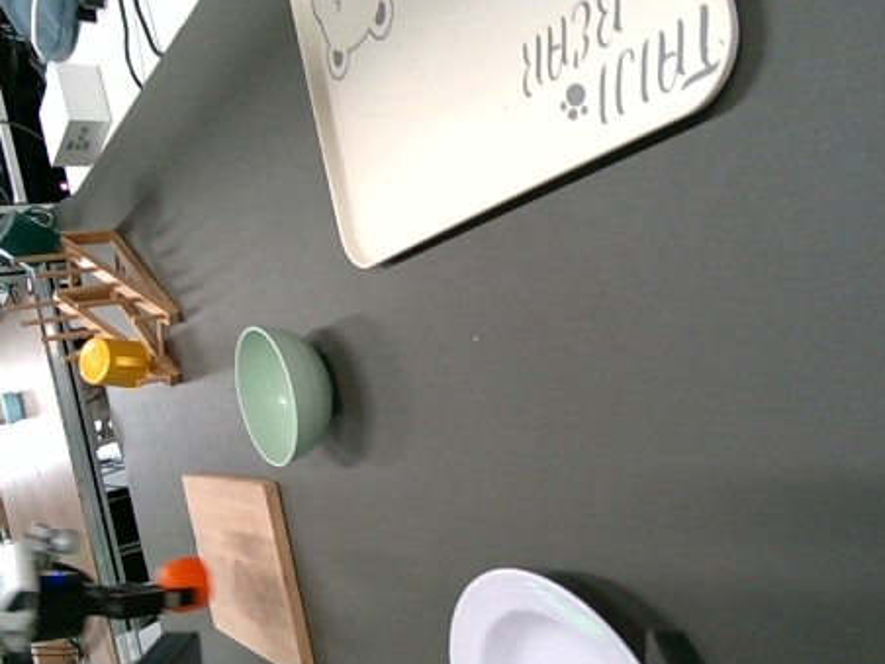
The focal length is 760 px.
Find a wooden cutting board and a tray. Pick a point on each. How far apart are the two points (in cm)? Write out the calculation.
Wooden cutting board: pixel (233, 514), depth ≈ 98.3 cm
Tray: pixel (486, 53), depth ≈ 47.0 cm
Offset across the image ≈ 48.3 cm
Depth offset = 98.3 − 47.0 = 51.3 cm
Straight-line distance = √(offset across the image² + depth offset²) = √(48.3² + 51.3²) = 70.5 cm
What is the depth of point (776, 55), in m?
0.331
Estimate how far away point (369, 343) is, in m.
0.653
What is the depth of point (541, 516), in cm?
51.5
